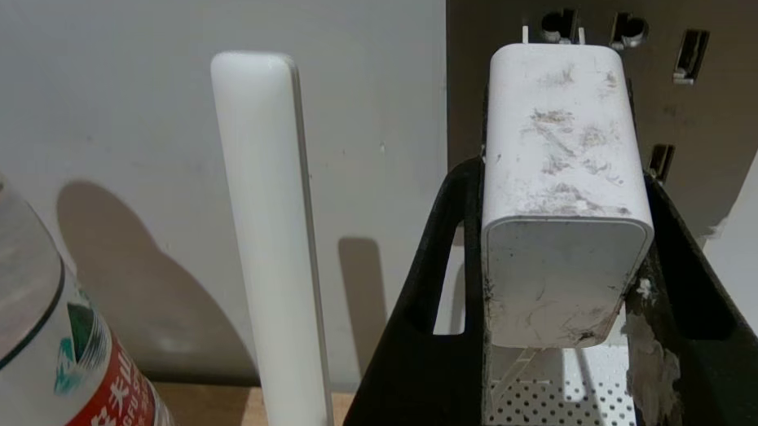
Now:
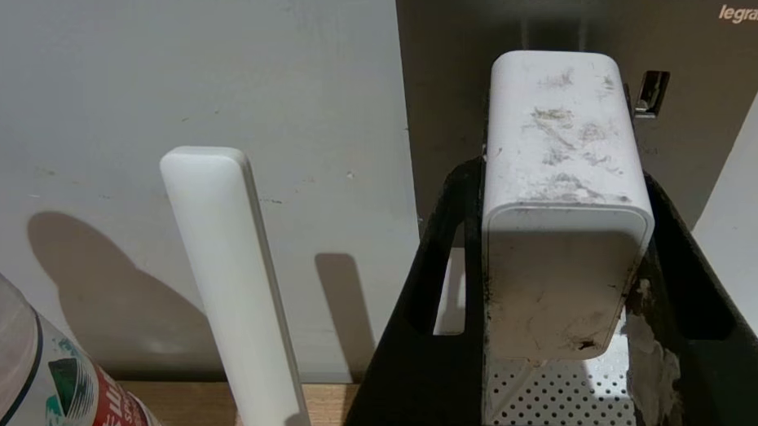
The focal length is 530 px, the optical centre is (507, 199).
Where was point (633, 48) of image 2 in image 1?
[673, 5]
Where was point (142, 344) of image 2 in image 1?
[153, 339]
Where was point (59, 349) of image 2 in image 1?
[79, 295]
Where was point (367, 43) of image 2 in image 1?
[411, 3]
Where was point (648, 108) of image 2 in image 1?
[686, 74]
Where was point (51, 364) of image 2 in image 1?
[70, 306]
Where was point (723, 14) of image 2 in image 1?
out of view
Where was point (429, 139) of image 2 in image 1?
[466, 101]
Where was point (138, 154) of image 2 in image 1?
[176, 119]
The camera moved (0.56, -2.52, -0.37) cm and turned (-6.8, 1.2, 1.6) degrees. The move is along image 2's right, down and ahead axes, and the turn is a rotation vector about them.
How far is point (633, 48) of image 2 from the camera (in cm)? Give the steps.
In image 1: (673, 5)
Lens distortion: small
Without the rotation = (673, 5) rotated by (6.8, -1.2, -1.6) degrees = (663, -73)
Parallax in y = -73 - 48 = -121 px
Pixels from centre = -73 - 199 = -272 px
Depth = (focal length × move down - pixels from centre × move ahead) / parallax = (530 × (-2.52) - (-272) × (-0.37)) / (-121) = (-1335.6 - 100.64) / (-121) = -1436.24 / (-121) = 11.9 cm
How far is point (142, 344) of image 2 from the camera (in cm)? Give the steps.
In image 1: (153, 339)
Lens distortion: small
Without the rotation = (153, 339) rotated by (6.8, -1.2, -1.6) degrees = (149, 285)
Parallax in y = 285 - 344 = -59 px
Pixels from centre = 285 - 199 = 86 px
Depth = (focal length × move down - pixels from centre × move ahead) / parallax = (530 × (-2.52) - 86 × (-0.37)) / (-59) = (-1335.6 - (-31.82)) / (-59) = -1303.78 / (-59) = 22.1 cm
